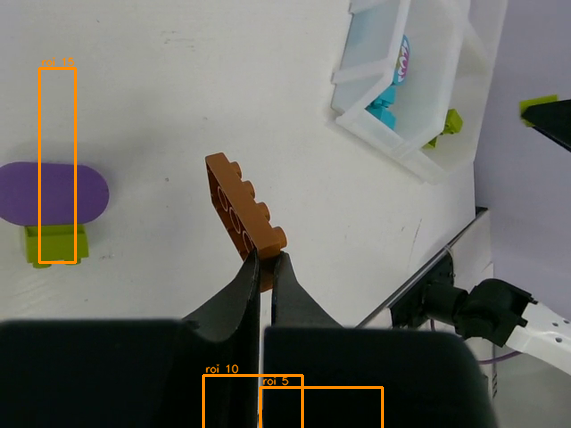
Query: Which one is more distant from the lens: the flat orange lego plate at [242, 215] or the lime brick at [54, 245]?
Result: lime brick
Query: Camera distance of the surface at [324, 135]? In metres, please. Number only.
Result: 0.40
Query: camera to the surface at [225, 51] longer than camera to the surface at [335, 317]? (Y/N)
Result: N
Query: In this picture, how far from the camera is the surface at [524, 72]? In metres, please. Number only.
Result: 0.60
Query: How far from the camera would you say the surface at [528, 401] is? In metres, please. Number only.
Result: 0.95
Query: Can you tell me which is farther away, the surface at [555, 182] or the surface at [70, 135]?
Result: surface at [555, 182]
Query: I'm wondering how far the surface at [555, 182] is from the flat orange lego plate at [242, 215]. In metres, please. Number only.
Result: 0.71
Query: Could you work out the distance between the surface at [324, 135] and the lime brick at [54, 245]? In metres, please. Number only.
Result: 0.29
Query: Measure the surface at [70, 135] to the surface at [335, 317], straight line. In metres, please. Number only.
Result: 0.36
